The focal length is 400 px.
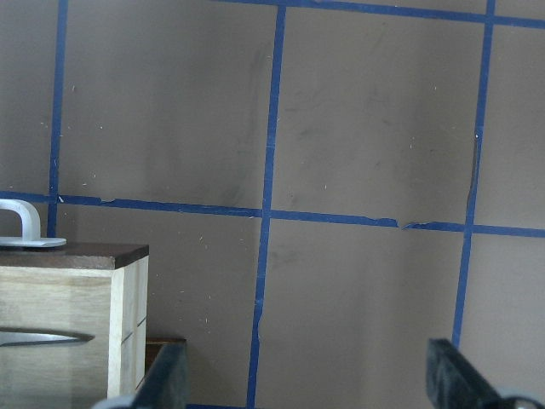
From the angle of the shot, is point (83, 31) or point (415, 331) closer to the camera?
point (83, 31)

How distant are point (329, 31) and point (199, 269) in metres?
0.31

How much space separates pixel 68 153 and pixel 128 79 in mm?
108

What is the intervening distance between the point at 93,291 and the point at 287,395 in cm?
26.6

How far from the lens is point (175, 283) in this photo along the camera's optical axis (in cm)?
46.1

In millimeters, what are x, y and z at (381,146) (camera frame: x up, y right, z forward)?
(69, 125, 455)

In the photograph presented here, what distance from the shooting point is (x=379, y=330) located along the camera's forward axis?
0.47 m

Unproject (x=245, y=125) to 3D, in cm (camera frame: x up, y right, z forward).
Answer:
(9.1, -3.2, 44.9)

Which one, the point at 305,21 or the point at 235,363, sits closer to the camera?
the point at 305,21

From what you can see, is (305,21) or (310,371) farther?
(310,371)

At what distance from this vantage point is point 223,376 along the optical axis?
47.1 cm

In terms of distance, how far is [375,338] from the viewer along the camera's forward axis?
1.547 ft

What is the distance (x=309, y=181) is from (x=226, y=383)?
0.26m

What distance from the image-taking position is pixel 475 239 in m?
0.47

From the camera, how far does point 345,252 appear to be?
18.23 inches

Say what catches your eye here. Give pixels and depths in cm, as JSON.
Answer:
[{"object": "blade", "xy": [43, 338], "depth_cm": 33.8}]

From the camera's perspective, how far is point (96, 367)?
33.9 centimetres

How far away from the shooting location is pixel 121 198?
45.3cm
